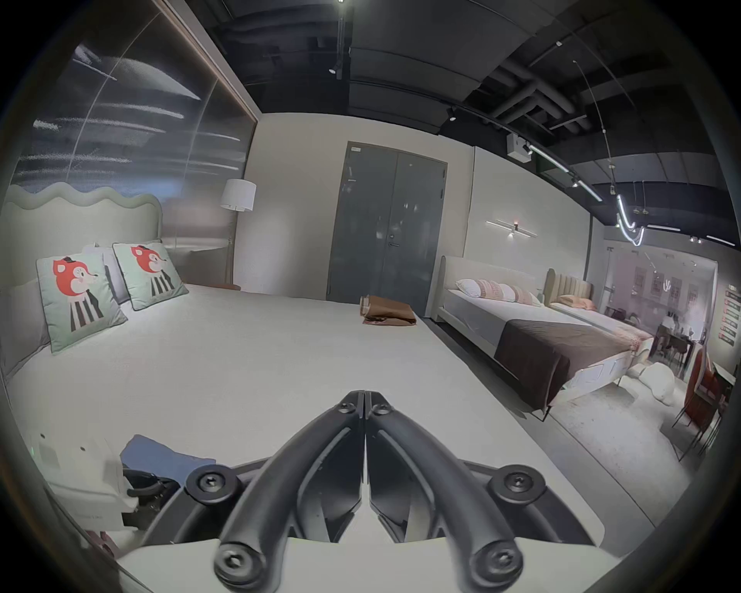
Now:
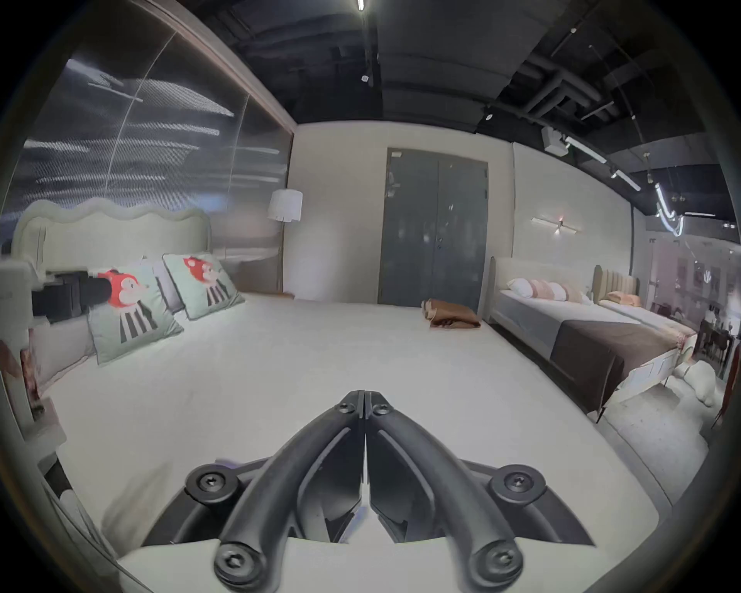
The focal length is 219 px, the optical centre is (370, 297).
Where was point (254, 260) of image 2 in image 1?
[204, 250]
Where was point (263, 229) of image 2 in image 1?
[214, 218]
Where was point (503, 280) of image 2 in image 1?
[452, 279]
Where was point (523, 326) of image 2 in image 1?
[469, 324]
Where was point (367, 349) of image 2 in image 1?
[294, 342]
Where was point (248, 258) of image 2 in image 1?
[198, 248]
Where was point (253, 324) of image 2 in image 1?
[191, 315]
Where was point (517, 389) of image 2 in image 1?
[440, 387]
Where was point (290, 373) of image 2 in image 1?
[216, 362]
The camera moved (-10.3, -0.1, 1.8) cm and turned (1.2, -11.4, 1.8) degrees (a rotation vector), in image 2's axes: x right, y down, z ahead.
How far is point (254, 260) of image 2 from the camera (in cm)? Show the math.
Match in image 1: (204, 250)
Lens distortion: too large to triangulate
Estimated depth ≈ 225.8 cm
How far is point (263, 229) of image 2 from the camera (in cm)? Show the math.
Match in image 1: (214, 218)
Lens distortion: too large to triangulate
Estimated depth ≈ 235.1 cm
